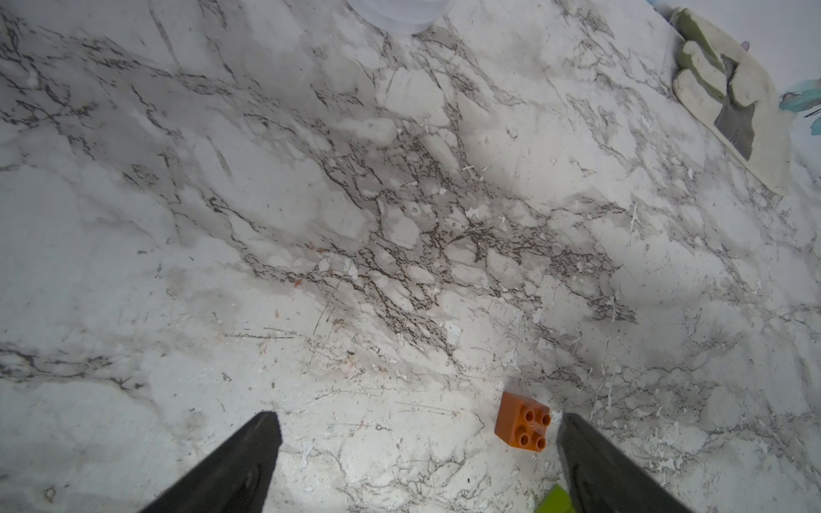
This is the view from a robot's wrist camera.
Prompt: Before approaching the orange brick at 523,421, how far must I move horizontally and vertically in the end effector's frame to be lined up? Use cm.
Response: right by 8.0 centimeters and down by 10.6 centimeters

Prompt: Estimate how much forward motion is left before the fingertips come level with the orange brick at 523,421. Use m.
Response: 0.077 meters

